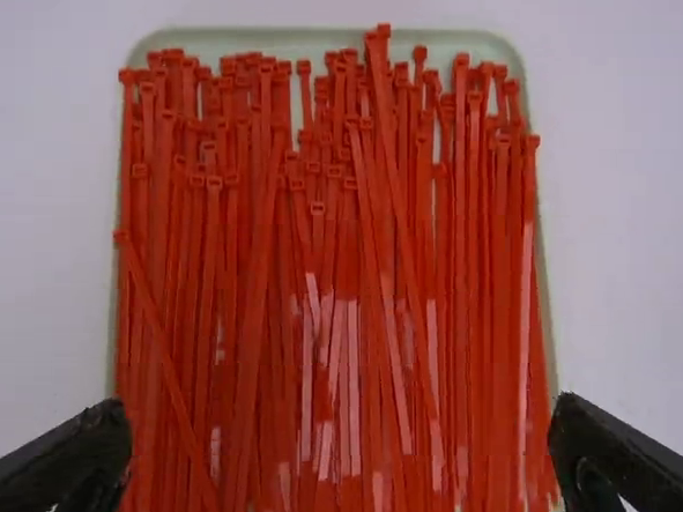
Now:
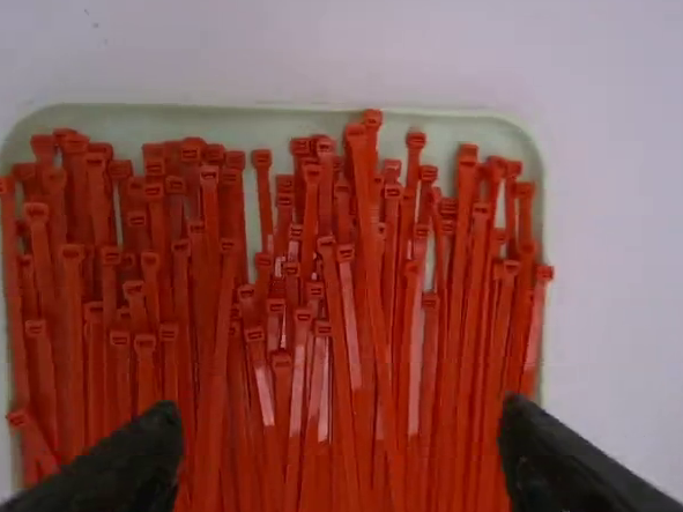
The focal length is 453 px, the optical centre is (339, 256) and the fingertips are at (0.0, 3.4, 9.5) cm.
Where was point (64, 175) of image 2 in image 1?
[166, 71]
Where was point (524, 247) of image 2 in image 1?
[513, 123]
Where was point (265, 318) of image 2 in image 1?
[305, 176]
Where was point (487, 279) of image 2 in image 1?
[484, 149]
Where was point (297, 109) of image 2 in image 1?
[329, 28]
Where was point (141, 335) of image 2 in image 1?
[212, 176]
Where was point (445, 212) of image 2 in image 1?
[446, 102]
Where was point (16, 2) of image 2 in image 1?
out of view
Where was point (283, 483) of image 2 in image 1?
[318, 308]
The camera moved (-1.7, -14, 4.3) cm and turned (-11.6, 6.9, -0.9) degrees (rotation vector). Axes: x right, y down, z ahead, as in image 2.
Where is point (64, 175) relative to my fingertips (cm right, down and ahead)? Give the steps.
Match in image 1: (166, 71)
Lens distortion: small
Without the rotation = (166, 71) rotated by (11.6, -6.9, 0.9) degrees = (79, -67)
Disparity in y = -67 - 175 = -242 px
Pixels from centre = -67 - 256 = -323 px
Depth = (focal length * move down - pixels from centre * move ahead) / disparity = (453 * (-14) - (-323) * 4.3) / (-242) = (-6342 - (-1388.9)) / (-242) = -4953.1 / (-242) = 20.5 cm
Right of the camera ~ -12.6 cm
Down from the camera ~ -3.7 cm
Offset = (right, down, depth) - fingertips = (-12.6, -3.7, 20.5) - (0.0, 3.4, 9.5) = (-12.6, -7.1, 11.0) cm
Between the fingers? no
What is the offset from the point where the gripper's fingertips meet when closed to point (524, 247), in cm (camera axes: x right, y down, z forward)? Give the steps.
Match in image 1: (513, 123)
Lens distortion: small
Without the rotation = (513, 123) rotated by (11.6, -6.9, 0.9) degrees = (467, 26)
Disparity in y = 26 - 247 = -221 px
Pixels from centre = 26 - 256 = -230 px
Depth = (focal length * move down - pixels from centre * move ahead) / disparity = (453 * (-14) - (-230) * 4.3) / (-221) = (-6342 - (-989)) / (-221) = -5353 / (-221) = 24.2 cm
Right of the camera = (x - centre x) * depth / focal length = (524 - 339) * 24.2 / 453 = 9.9 cm
Down from the camera = (y - centre y) * depth / focal length = (247 - 256) * 24.2 / 453 = -0.5 cm
Offset = (right, down, depth) - fingertips = (9.9, -0.5, 24.2) - (0.0, 3.4, 9.5) = (9.9, -3.9, 14.7) cm
Between the fingers? no
